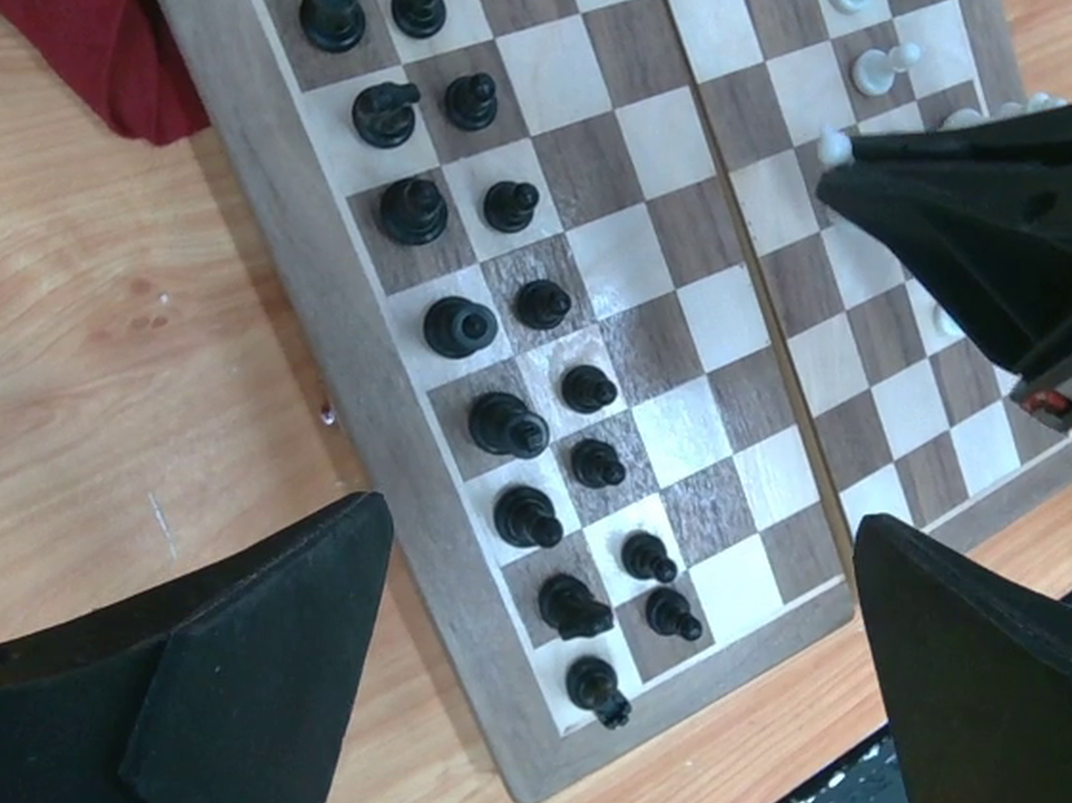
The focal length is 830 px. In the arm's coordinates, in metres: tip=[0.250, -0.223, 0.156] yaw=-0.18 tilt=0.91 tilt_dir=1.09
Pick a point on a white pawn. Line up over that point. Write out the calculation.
White pawn: at (879, 65)
Going straight down, the gripper lands at: (486, 467)
Offset right in the picture ≈ 0.136 m
Offset up in the picture ≈ 0.144 m
Picture right, in the arm's axes = (cos(yaw), sin(yaw)) = (cos(-0.18), sin(-0.18)) = (0.984, -0.179)
Picture up, in the arm's axes = (-sin(yaw), cos(yaw)) = (0.179, 0.984)
Move = offset right * picture right + offset up * picture up = 0.136 * (0.984, -0.179) + 0.144 * (0.179, 0.984) = (0.160, 0.117) m
New position = tip + move = (0.250, -0.223) + (0.160, 0.117) = (0.410, -0.106) m
Distance to move = sqrt(0.160^2 + 0.117^2) = 0.198 m
Lined up before moving (within 0.02 m)? 0.198 >= 0.02, so no
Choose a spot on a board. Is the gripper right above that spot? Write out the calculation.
Board: at (610, 132)
Going straight down, the gripper lands at: (486, 467)
Offset right in the picture ≈ 0.037 m
Offset up in the picture ≈ 0.108 m
Picture right, in the arm's axes = (cos(yaw), sin(yaw)) = (cos(-0.18), sin(-0.18)) = (0.984, -0.179)
Picture up, in the arm's axes = (-sin(yaw), cos(yaw)) = (0.179, 0.984)
Move = offset right * picture right + offset up * picture up = 0.037 * (0.984, -0.179) + 0.108 * (0.179, 0.984) = (0.056, 0.100) m
New position = tip + move = (0.250, -0.223) + (0.056, 0.100) = (0.306, -0.123) m
Distance to move = sqrt(0.056^2 + 0.100^2) = 0.115 m
Lined up (within 0.02 m)? 0.115 >= 0.02, so no
